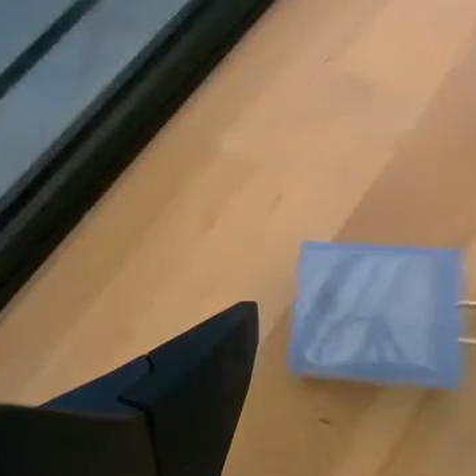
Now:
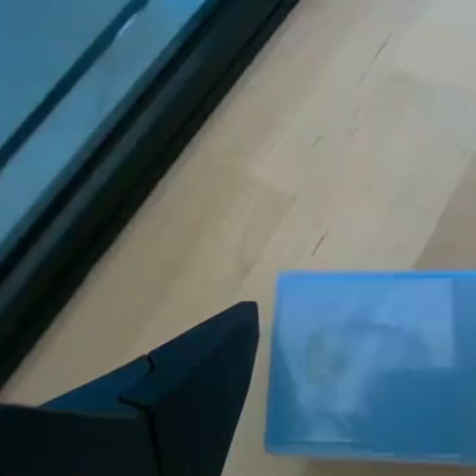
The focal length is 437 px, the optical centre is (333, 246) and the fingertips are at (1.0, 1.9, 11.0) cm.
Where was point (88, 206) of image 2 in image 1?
[83, 165]
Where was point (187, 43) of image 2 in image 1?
[176, 32]
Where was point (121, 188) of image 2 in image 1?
[112, 152]
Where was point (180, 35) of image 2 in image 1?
[171, 24]
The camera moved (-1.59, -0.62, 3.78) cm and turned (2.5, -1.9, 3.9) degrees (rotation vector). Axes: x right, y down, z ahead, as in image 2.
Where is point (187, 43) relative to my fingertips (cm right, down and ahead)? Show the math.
Match in image 1: (176, 32)
Lens distortion: small
Corrected for the turn = (176, 32) rotated by (-2.5, 1.9, -3.9) degrees = (182, 68)
Disparity in y = 68 - 43 = 25 px
Pixels from centre = 68 - 246 = -178 px
Depth = (focal length · move down - pixels from centre · move ahead) / disparity = (437 · (-0.62) - (-178) · 3.78) / 25 = (-270.94 - (-672.84)) / 25 = 401.9 / 25 = 16.1 cm
Right of the camera = (x - centre x) · depth / focal length = (187 - 333) · 16.1 / 437 = -5.4 cm
Down from the camera = (y - centre y) · depth / focal length = (43 - 246) · 16.1 / 437 = -7.5 cm
Offset = (right, down, depth) - fingertips = (-5.4, -7.5, 16.1) - (1.0, 1.9, 11.0) = (-6.4, -9.4, 5.1) cm
Would closing now pinch that exact spot? no
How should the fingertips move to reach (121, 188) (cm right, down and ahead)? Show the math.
Match in image 1: (112, 152)
Lens distortion: small
Corrected for the turn = (112, 152) rotated by (-2.5, 1.9, -3.9) degrees = (126, 187)
Disparity in x = 126 - 121 = 5 px, too small to triangulate
Estimated depth ≈ 15.4 cm
Right of the camera = (x - centre x) · depth / focal length = (121 - 333) · 15.4 / 437 = -7.5 cm
Down from the camera = (y - centre y) · depth / focal length = (188 - 246) · 15.4 / 437 = -2.0 cm
Offset = (right, down, depth) - fingertips = (-7.5, -2.0, 15.4) - (1.0, 1.9, 11.0) = (-8.5, -3.9, 4.4) cm
Would closing now pinch that exact spot? no
